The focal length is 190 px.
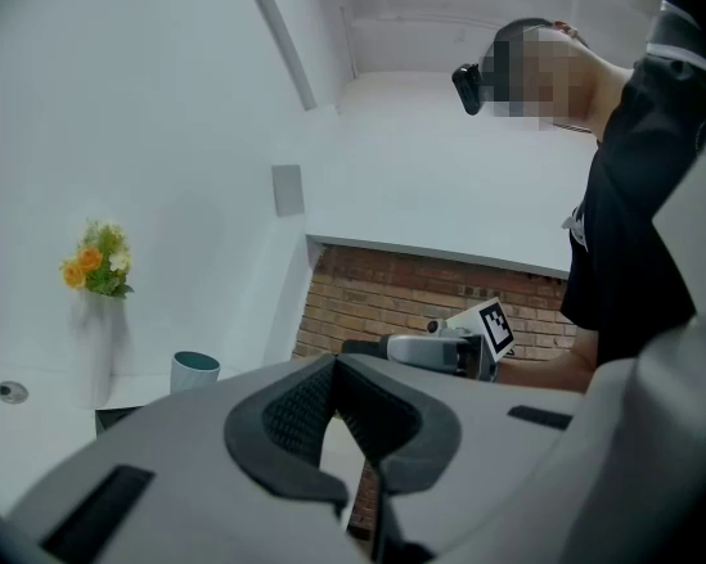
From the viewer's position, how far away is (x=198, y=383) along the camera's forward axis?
0.209 m

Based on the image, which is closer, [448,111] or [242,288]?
[242,288]

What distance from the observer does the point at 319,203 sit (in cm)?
84.0

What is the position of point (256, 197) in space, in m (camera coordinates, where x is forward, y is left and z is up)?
(0.667, 0.379, 0.334)

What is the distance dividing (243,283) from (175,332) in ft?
1.014

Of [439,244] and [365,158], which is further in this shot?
[365,158]

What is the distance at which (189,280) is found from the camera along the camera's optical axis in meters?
0.468

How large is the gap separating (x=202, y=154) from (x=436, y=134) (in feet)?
3.564

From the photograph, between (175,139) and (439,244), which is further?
(439,244)

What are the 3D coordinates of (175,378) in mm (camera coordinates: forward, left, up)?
(200, 247, -145)

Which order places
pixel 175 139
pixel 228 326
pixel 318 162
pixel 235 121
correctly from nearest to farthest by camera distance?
pixel 175 139
pixel 235 121
pixel 228 326
pixel 318 162

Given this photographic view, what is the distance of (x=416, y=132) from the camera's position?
2.833 feet

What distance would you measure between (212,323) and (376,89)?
1757 mm

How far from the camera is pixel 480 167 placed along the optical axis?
0.755 m

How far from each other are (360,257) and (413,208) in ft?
1.055

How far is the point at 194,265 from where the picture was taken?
47.7 centimetres

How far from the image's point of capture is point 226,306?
2.057ft

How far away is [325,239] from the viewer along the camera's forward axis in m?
0.830

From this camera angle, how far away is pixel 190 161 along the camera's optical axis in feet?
1.220

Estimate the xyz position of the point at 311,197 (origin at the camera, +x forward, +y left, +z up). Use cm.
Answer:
(80.2, 18.0, 37.9)

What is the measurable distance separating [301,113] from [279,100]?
0.199 metres

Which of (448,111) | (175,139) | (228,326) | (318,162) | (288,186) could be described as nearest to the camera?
(175,139)

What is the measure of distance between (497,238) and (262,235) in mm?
958
